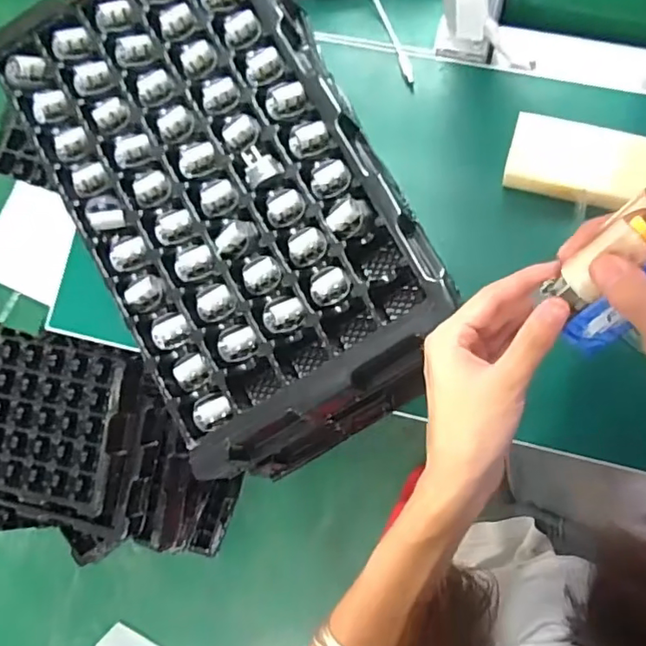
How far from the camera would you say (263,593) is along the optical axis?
111.1cm

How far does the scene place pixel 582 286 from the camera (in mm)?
274

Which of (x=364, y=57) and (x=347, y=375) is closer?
(x=347, y=375)

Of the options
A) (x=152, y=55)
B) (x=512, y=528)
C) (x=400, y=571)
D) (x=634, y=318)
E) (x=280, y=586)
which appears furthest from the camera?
(x=280, y=586)

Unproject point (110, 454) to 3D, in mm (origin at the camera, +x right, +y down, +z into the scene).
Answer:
(-262, 172, 755)

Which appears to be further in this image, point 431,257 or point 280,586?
point 280,586

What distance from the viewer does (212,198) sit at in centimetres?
42.0

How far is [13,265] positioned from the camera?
1.483 m

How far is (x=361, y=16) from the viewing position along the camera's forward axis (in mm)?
538

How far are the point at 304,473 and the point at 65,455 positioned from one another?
18.91 inches

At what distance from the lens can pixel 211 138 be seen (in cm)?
42.9

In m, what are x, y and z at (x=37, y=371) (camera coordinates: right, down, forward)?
(-0.359, 0.069, 0.795)

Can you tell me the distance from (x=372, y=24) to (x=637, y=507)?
496mm

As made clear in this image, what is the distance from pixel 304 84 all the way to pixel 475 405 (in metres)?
0.259

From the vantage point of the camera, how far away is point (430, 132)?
0.480 metres

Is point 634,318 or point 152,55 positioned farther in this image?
point 152,55

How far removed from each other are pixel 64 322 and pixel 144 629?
927 millimetres

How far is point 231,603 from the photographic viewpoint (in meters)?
1.123

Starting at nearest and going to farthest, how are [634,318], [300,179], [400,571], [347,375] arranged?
[634,318] → [400,571] → [347,375] → [300,179]

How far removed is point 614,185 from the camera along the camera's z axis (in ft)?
1.330

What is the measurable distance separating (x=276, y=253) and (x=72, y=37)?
22.6 cm

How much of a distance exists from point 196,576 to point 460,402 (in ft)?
3.434

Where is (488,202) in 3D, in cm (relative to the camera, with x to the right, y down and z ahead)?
(13.8, -9.6, 45.3)
